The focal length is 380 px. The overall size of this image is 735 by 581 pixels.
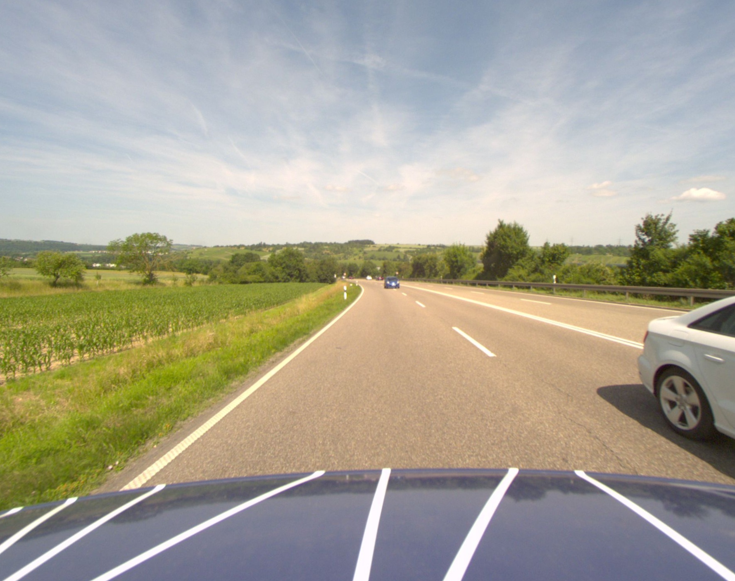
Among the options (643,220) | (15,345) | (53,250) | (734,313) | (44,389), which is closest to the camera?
(734,313)

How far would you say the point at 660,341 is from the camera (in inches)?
134

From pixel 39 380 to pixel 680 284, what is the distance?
79.0 feet

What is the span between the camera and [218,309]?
25.2 meters

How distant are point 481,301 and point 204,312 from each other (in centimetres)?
1601

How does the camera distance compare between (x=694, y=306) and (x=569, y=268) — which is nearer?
(x=694, y=306)

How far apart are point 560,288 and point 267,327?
67.4 ft

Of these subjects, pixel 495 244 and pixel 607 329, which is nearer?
pixel 607 329

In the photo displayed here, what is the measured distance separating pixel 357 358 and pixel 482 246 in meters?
46.7

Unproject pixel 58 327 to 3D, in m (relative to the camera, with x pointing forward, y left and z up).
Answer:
(16.70, 13.00, -1.53)

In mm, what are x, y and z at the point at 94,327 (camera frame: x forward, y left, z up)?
(15433, 10652, -1435)

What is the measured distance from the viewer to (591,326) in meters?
4.93

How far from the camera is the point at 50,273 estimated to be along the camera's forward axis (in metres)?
56.0

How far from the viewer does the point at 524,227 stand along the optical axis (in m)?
43.7

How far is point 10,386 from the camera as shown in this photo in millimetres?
8098

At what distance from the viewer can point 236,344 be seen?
1114 cm

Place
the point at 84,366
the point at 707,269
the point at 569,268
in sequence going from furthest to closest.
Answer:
the point at 569,268 → the point at 707,269 → the point at 84,366

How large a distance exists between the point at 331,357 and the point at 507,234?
40074 millimetres

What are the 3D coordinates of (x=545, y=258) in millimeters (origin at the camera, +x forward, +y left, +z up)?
(34181, -16784, 3008)

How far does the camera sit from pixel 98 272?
66553 mm

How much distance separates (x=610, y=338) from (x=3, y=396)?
1036 cm

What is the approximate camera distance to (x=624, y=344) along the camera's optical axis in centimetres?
405

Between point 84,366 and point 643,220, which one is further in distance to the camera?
point 643,220
